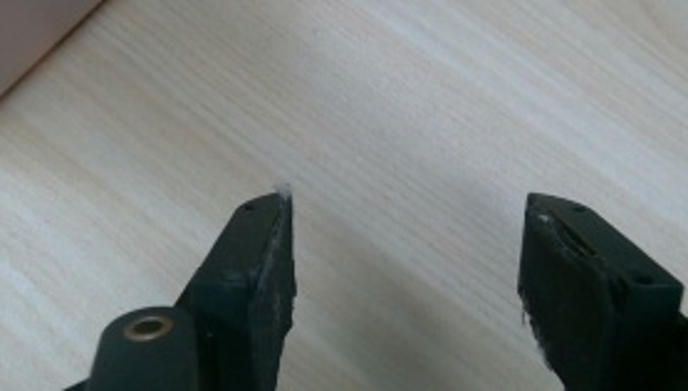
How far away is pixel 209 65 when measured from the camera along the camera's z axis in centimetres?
14.7

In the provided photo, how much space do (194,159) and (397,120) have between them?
2.12 inches

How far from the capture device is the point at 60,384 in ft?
0.407

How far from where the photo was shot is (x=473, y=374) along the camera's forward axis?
127mm

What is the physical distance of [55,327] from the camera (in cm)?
12.7

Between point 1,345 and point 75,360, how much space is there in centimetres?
1.8

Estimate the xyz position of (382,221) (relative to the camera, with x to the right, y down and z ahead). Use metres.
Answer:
(0.010, 0.007, 0.137)

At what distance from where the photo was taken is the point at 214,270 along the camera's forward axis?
7.3 centimetres

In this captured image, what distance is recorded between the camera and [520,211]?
5.44 inches

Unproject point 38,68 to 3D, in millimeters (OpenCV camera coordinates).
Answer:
(-81, -34, 145)

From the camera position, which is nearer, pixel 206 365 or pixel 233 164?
pixel 206 365

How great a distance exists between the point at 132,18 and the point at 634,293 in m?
0.140

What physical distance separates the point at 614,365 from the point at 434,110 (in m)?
0.089

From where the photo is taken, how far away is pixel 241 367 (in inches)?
2.82

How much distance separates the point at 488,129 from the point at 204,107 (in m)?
0.076

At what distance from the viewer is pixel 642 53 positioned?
15.2 centimetres

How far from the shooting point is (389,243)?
135 millimetres

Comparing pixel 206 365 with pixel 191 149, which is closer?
pixel 206 365

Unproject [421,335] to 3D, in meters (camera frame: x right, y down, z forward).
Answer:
(0.019, 0.034, 0.129)

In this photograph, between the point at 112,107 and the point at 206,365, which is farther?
the point at 112,107

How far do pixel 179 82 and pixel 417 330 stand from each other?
89 mm
